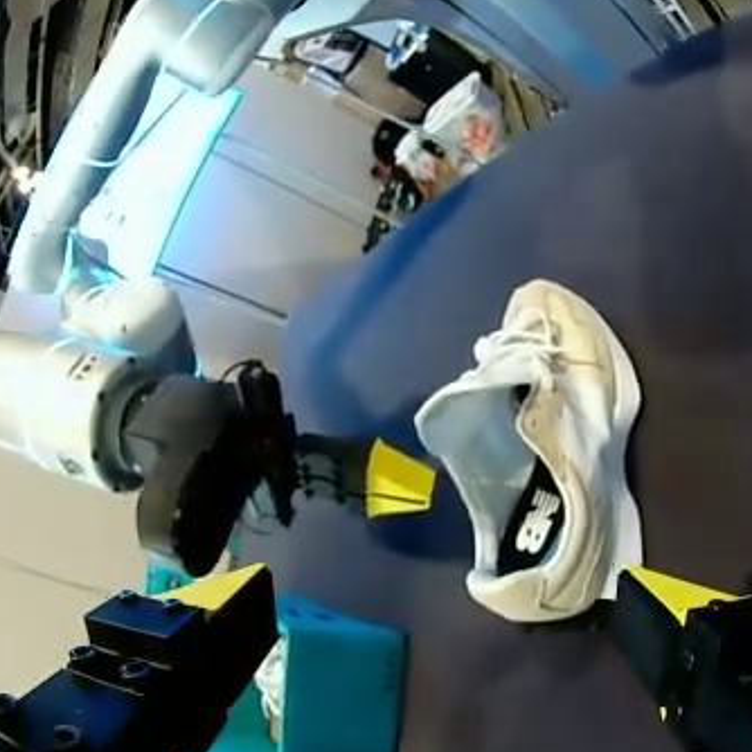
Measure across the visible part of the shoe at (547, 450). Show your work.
Actual span ≈ 13.9 cm
Opposite edges: (452, 481), (632, 423)
Apparent span = √((632 - 452)² + (481 - 423)²) = 189 px
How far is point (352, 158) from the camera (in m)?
2.760
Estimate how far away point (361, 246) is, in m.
2.753
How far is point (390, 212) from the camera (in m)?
2.781
